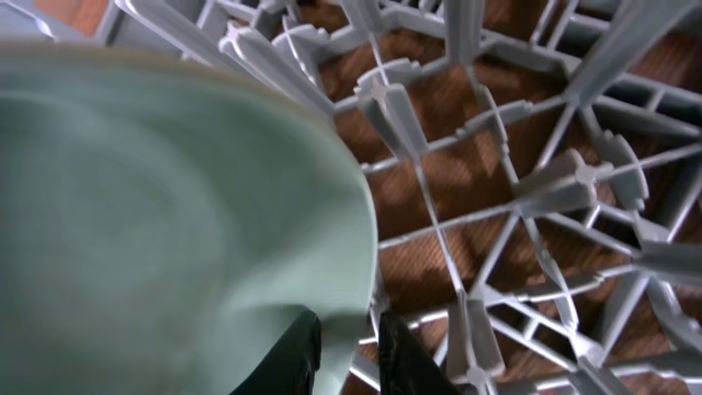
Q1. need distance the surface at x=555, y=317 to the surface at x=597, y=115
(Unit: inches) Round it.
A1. 4

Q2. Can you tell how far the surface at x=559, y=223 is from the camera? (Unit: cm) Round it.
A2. 16

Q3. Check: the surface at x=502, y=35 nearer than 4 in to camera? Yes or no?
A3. no

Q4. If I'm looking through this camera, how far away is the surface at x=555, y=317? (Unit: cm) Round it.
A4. 15

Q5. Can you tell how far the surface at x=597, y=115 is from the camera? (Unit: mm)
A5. 153

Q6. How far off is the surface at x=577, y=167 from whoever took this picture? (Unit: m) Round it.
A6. 0.09

